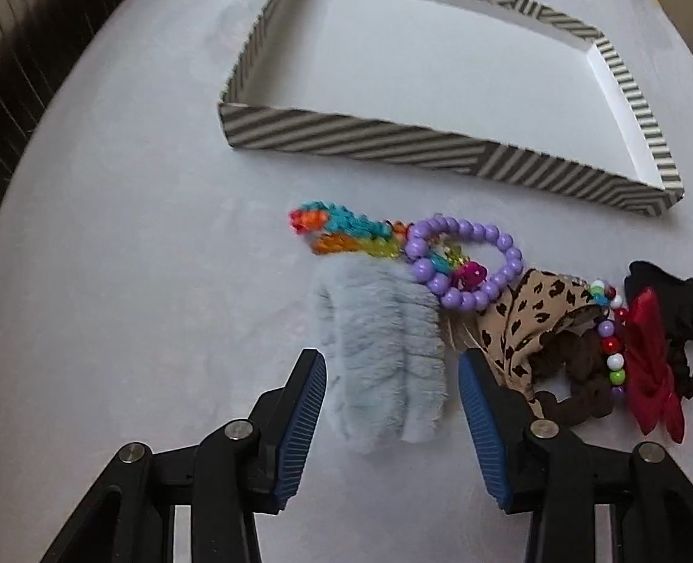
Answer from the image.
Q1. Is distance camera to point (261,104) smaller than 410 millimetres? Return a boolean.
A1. True

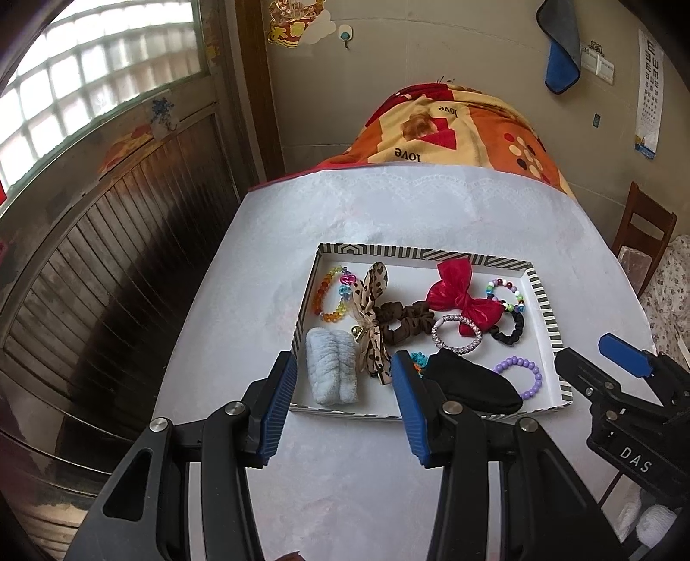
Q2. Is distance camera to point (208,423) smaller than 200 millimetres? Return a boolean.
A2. True

